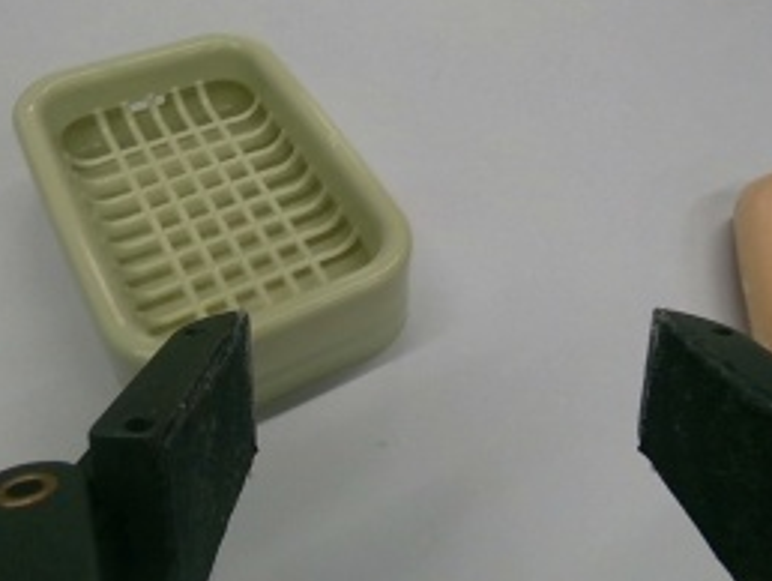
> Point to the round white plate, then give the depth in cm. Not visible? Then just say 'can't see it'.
can't see it
> Find the soap dish and give the pixel. Not visible? Then just say 'can't see it'.
(210, 205)
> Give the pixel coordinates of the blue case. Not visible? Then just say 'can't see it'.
can't see it
